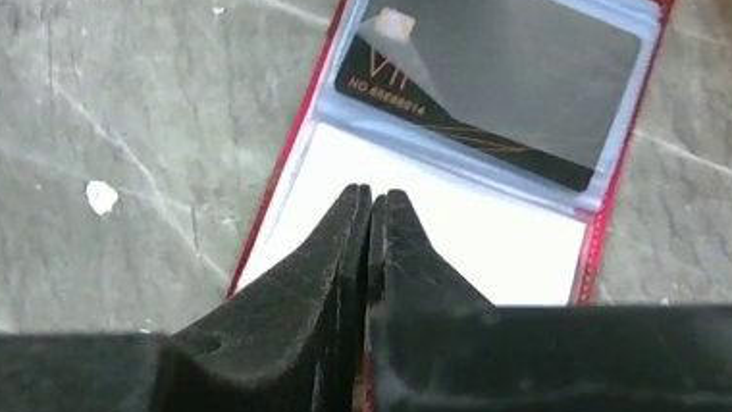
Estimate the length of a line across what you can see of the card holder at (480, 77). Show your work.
True span ≈ 10.1 cm
Edges: (312, 84), (616, 184)
Span in the image = √((616 − 312)² + (184 − 84)²) = 320 px
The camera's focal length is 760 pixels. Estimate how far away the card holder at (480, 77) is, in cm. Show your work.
Distance from the camera = focal length × true span / span in the image = 760 × 10.1 / 320 = 24.0 cm
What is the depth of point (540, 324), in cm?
3.4
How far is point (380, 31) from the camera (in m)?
0.24
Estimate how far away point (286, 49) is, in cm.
24.7
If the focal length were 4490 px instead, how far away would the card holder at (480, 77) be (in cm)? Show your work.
Distance from the camera = focal length × true span / span in the image = 4490 × 10.1 / 320 = 141.7 cm
